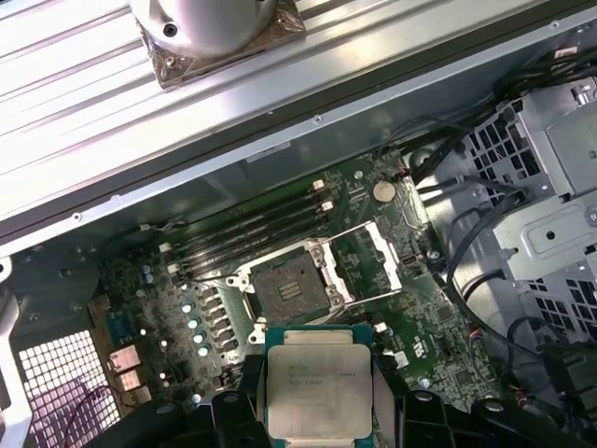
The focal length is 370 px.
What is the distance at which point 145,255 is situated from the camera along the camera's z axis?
0.34m

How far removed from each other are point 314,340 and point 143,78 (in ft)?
1.13

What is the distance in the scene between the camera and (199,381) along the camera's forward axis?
13.04 inches

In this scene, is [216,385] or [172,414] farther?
[216,385]

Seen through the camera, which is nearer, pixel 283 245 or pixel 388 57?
pixel 283 245

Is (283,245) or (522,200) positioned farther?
(283,245)

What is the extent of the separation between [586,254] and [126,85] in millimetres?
432

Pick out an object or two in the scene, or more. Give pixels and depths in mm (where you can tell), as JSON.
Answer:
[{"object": "cover", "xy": [378, 257]}, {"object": "cpu", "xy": [317, 386], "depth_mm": 151}, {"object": "green board", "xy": [420, 327], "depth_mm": 332}]

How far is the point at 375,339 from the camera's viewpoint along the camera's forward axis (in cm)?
31.9

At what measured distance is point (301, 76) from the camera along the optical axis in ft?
1.23

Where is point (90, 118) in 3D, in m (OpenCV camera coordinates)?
(-0.212, -0.113, 0.377)

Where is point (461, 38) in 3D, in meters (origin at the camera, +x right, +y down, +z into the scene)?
(0.089, -0.102, 0.197)

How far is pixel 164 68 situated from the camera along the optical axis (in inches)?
14.52

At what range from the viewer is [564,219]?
256mm

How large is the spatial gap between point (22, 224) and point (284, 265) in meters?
0.20

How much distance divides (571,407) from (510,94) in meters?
0.23

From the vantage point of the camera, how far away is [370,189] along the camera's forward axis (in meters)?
0.34

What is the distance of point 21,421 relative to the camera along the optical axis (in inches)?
7.92
